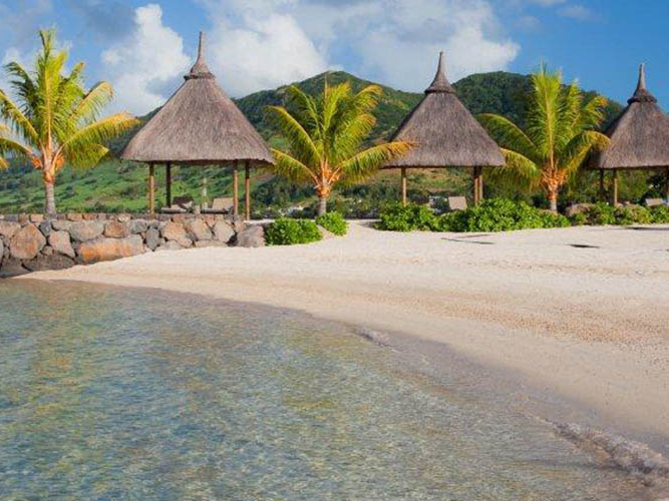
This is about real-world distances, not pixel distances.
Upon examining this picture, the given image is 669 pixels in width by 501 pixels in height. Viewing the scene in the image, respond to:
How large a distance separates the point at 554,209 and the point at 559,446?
21.3 meters

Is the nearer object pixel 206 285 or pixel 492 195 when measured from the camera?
pixel 206 285

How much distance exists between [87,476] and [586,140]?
22.3 meters

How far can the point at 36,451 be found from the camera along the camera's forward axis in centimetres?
559

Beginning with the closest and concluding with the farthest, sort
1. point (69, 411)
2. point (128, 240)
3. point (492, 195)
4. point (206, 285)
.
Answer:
1. point (69, 411)
2. point (206, 285)
3. point (128, 240)
4. point (492, 195)

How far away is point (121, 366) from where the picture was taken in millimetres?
8139

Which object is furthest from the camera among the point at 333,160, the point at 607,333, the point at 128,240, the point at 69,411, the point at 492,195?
the point at 492,195

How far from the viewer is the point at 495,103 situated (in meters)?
60.9

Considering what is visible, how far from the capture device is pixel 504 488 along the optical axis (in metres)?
4.46

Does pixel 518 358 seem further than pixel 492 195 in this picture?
No

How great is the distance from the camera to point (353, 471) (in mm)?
4939

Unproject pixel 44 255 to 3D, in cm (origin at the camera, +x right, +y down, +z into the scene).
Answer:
(-594, 9, 1879)

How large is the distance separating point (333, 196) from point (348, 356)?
38.1m

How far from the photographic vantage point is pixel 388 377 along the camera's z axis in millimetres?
7178

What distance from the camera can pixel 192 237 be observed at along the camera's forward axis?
19792 millimetres

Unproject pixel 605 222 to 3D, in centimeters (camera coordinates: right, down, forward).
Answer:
(733, -75, 2395)

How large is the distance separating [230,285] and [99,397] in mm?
7335

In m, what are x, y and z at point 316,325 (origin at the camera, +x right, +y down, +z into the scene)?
(-0.20, 0.83, 10.02)

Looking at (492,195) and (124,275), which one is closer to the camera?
(124,275)

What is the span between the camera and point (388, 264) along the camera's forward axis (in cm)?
1514

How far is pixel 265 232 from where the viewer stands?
19.7m

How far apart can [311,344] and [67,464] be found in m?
3.78

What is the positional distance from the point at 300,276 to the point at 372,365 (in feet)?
22.7
